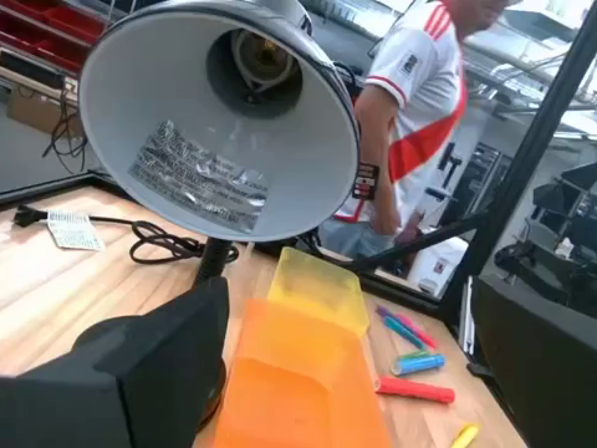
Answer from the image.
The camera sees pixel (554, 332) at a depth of 7.3 cm.
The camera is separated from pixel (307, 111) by 23.2 cm.
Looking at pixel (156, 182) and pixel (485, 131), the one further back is pixel (485, 131).
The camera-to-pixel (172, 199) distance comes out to 24.4 cm.
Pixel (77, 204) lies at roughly 64.0 cm from the camera.
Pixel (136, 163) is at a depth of 23.1 cm.
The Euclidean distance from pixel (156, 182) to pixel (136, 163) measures 1.5 cm.
